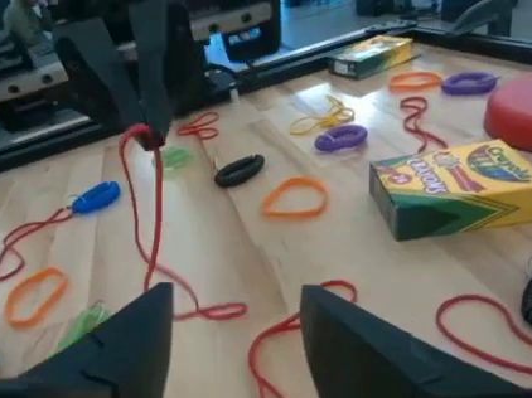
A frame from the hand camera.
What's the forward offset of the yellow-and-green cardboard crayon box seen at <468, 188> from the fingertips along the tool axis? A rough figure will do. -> That'd be 17 centimetres.
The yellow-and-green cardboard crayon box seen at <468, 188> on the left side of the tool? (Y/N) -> N
